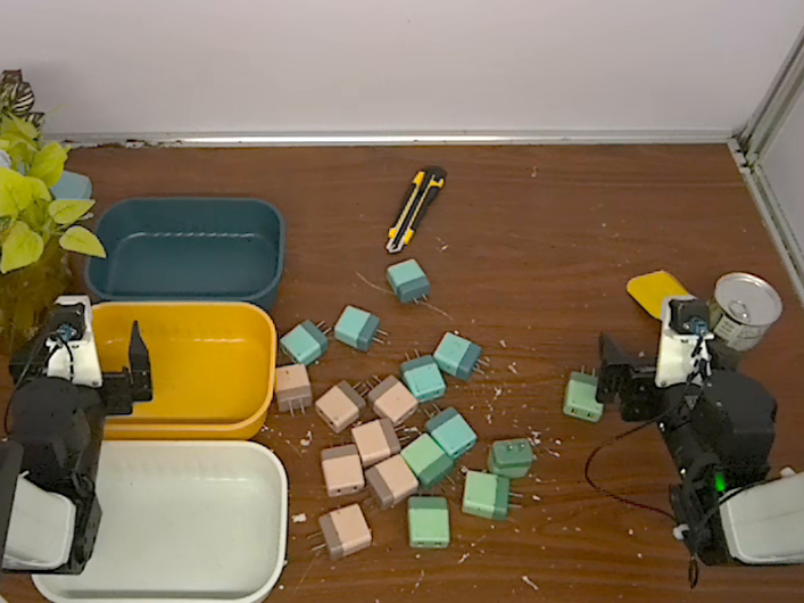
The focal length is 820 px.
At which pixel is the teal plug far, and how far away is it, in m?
(409, 280), 1.044 m
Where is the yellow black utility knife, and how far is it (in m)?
(425, 186), 1.156 m
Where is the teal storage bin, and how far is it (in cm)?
(151, 247), 110.5 cm
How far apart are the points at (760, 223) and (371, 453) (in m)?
0.665
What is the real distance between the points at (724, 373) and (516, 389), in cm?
27.6
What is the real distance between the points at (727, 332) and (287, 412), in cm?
53.0
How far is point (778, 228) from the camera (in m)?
1.182
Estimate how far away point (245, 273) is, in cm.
109.0
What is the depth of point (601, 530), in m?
0.868
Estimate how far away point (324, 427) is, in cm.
94.1
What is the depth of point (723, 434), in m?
0.709
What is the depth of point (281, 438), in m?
0.937
